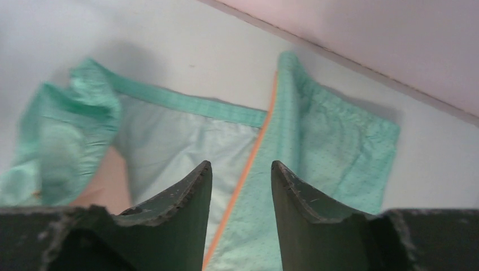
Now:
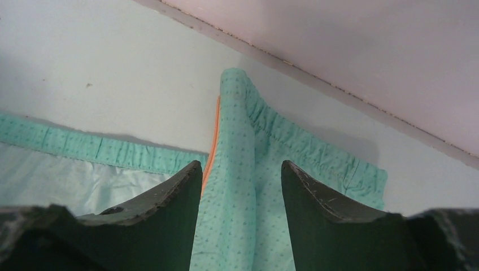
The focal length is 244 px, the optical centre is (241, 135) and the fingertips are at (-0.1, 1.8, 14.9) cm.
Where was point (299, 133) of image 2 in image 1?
[332, 98]
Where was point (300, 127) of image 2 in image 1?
[333, 94]
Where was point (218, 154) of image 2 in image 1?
[273, 113]
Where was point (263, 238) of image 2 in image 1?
[303, 168]
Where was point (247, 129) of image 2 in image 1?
[294, 96]
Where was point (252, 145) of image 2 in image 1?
[297, 107]
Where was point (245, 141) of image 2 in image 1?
[292, 105]
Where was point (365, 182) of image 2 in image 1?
[381, 132]
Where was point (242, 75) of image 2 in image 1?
[292, 56]
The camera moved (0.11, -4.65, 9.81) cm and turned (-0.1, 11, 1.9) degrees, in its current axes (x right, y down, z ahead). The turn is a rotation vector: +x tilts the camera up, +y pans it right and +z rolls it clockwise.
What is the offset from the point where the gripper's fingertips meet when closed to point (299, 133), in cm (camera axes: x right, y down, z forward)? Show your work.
Same point in image 1: (332, 98)
Lens distortion: small
Without the rotation = (332, 98) rotated by (0.1, -11, -1.9) degrees = (280, 97)
Parallax in y = 97 - 133 = -36 px
Pixels from centre = 97 - 135 = -38 px
Depth = (focal length · move down - pixels from centre · move ahead) / parallax = (244 · (-4.65) - (-38) · 9.81) / (-36) = (-1134.6 - (-372.78)) / (-36) = -761.82 / (-36) = 21.2 cm
Right of the camera = (x - centre x) · depth / focal length = (299 - 241) · 21.2 / 244 = 5.0 cm
Down from the camera = (y - centre y) · depth / focal length = (133 - 135) · 21.2 / 244 = -0.2 cm
From the fingertips = (right, down, depth) - fingertips = (5.0, -0.2, 21.2) - (-0.1, 1.8, 14.9) = (5.1, -2.0, 6.3) cm
Is that point where the fingertips would close? no
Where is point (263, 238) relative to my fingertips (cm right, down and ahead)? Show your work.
Same point in image 1: (303, 168)
Lens distortion: small
Without the rotation = (303, 168) rotated by (0.1, -11, -1.9) degrees = (256, 165)
Parallax in y = 165 - 238 = -73 px
Pixels from centre = 165 - 135 = 30 px
Depth = (focal length · move down - pixels from centre · move ahead) / parallax = (244 · (-4.65) - 30 · 9.81) / (-73) = (-1134.6 - 294.3) / (-73) = -1428.9 / (-73) = 19.6 cm
Right of the camera = (x - centre x) · depth / focal length = (263 - 241) · 19.6 / 244 = 1.8 cm
Down from the camera = (y - centre y) · depth / focal length = (238 - 135) · 19.6 / 244 = 8.3 cm
From the fingertips = (right, down, depth) - fingertips = (1.8, 8.3, 19.6) - (-0.1, 1.8, 14.9) = (1.9, 6.5, 4.7) cm
Is that point where the fingertips would close? no
